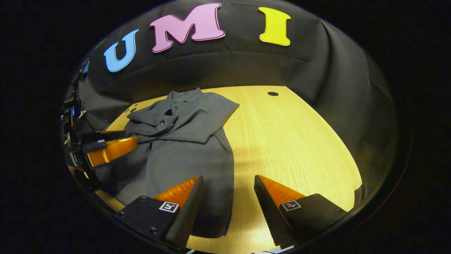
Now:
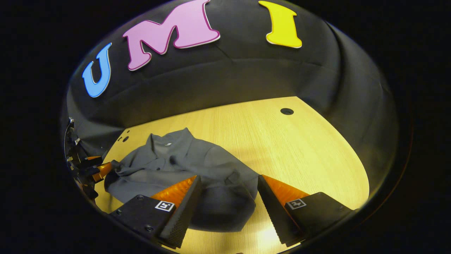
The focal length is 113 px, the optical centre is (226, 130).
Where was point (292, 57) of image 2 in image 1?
[281, 53]
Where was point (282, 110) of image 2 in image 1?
[268, 93]
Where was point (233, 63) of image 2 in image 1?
[233, 54]
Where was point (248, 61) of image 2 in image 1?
[244, 54]
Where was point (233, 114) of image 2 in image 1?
[228, 93]
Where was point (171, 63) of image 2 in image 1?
[187, 50]
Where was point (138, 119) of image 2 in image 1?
[148, 94]
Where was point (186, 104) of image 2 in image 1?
[192, 83]
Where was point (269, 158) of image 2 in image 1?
[250, 117]
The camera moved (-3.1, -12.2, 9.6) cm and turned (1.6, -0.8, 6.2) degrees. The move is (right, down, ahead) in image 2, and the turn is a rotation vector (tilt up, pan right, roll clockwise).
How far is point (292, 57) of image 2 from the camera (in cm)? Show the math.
Same point in image 1: (281, 53)
Lens distortion: too large to triangulate
Estimated depth ~ 30.1 cm
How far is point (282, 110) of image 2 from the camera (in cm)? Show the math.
Same point in image 1: (268, 93)
Lens distortion: too large to triangulate
Estimated depth ~ 40.5 cm
